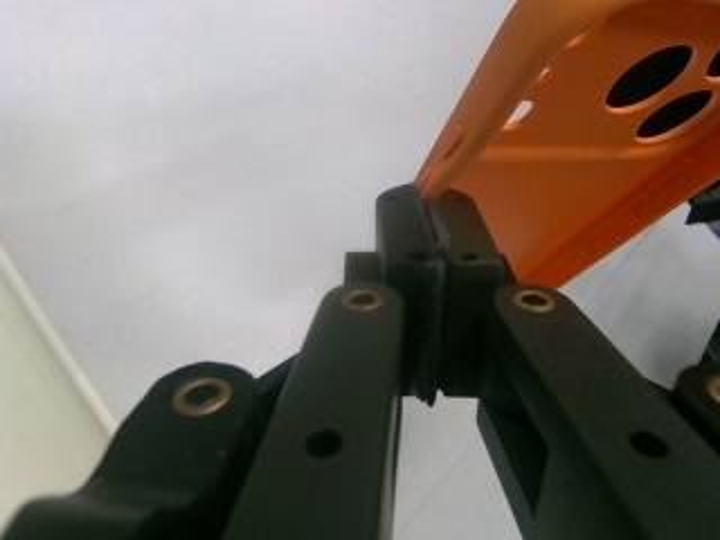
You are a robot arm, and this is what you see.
farthest of the spot at pixel [120, 331] and the spot at pixel [698, 340]: the spot at pixel [698, 340]
camera range gap the spot at pixel [12, 25] over the spot at pixel [511, 343]: 7.7 in
Euclidean the spot at pixel [41, 453]–the spot at pixel [79, 331]: 2.0 in
camera depth of the spot at pixel [496, 365]: 3.3 in
the spot at pixel [41, 453] distance from viewpoint: 7.7 in
distance from camera to the spot at pixel [79, 331]: 8.6 in
